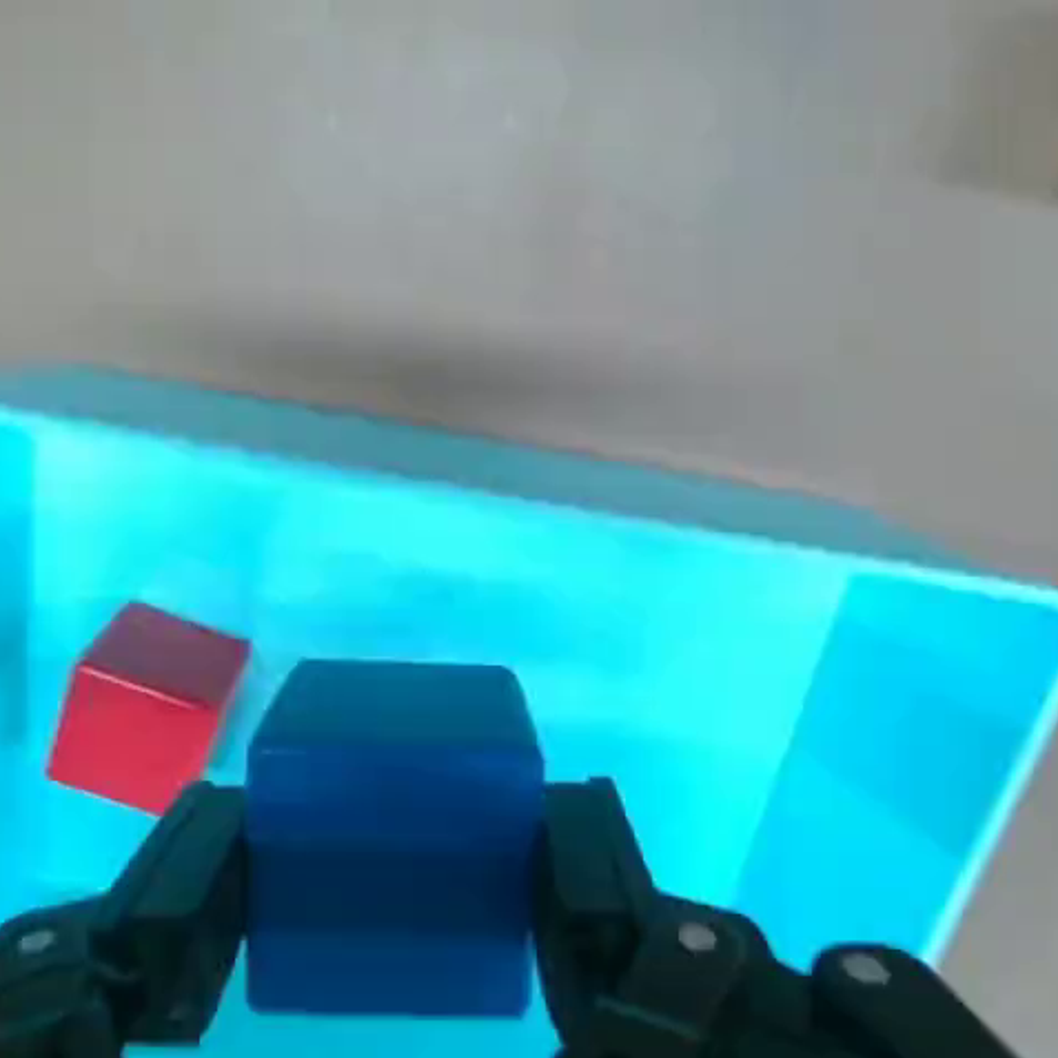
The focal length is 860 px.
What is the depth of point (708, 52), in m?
0.263
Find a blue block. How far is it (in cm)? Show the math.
Pixel: (395, 832)
Opposite edges: (246, 836), (534, 841)
Span in the image = sqrt((534 - 246)^2 + (841 - 836)^2) = 288 px
Actual span ≈ 4.2 cm
Distance from the camera = focal length * actual span / span in the image = 860 * 4.2 / 288 = 12.5 cm
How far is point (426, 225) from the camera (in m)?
0.278
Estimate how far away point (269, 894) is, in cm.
12.5
